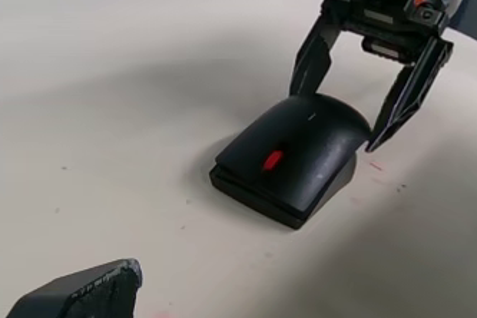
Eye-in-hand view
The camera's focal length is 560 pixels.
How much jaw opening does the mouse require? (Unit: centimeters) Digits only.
6.3
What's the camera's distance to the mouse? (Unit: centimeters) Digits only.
29.6
